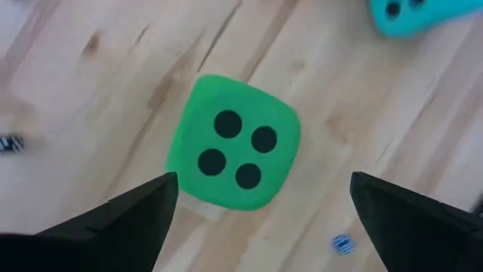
Sorting the green die at pixel (x=237, y=140) and the tiny black die at pixel (x=10, y=140) by pixel x in descending order, which comes first, the tiny black die at pixel (x=10, y=140) or the green die at pixel (x=237, y=140)? -> The green die.
Would pushing the tiny black die at pixel (x=10, y=140) toward the gripper mean moving it rightward in the camera's view? -> Yes.
